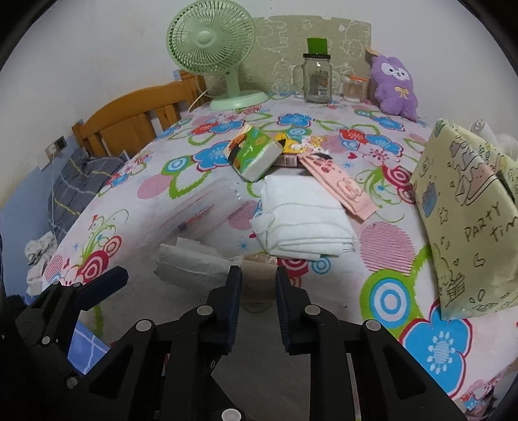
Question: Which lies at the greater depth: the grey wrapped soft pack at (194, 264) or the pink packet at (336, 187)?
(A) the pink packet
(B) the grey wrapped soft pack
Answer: A

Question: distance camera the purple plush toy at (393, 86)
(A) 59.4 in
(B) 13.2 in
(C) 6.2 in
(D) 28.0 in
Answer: B

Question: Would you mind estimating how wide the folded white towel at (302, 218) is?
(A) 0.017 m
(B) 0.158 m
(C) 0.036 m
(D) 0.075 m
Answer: D

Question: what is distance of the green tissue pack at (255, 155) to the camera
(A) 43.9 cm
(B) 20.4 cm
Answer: B

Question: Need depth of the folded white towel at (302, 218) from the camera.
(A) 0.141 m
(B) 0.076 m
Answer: A

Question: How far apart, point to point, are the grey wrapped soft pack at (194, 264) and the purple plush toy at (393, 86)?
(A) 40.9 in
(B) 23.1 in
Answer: B

